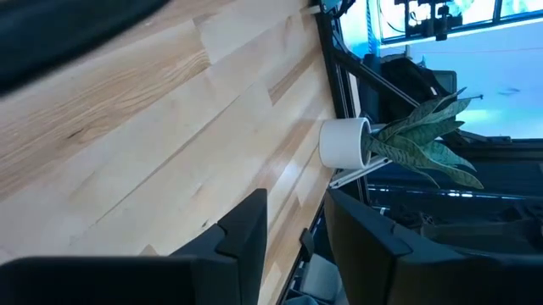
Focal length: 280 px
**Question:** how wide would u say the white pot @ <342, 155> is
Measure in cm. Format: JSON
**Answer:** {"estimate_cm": 7.3}

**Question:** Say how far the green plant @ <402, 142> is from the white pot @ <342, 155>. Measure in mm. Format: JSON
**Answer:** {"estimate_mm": 101}

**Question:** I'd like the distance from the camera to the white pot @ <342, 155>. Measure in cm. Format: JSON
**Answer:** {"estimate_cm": 49.5}

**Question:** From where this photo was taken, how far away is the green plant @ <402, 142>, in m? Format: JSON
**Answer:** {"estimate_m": 0.448}

